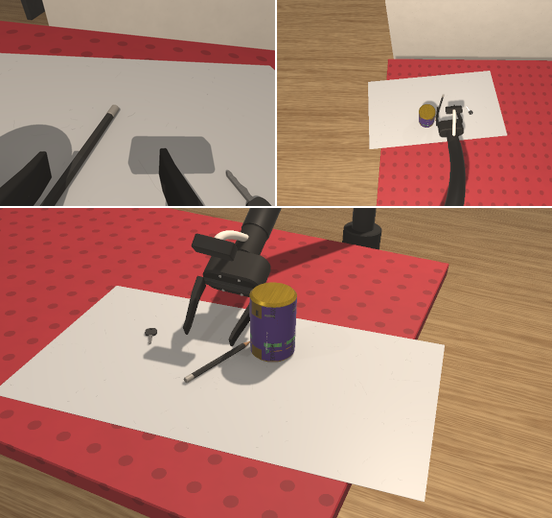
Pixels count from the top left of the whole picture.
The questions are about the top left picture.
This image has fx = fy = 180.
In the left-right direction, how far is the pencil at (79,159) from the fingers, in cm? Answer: Roughly 2.5 cm to the left.
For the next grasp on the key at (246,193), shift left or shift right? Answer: It's right for the key at (246,193).
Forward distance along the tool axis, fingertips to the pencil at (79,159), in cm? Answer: Around 2.4 cm forward.
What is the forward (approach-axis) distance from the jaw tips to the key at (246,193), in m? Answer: Looks like 0.007 m.
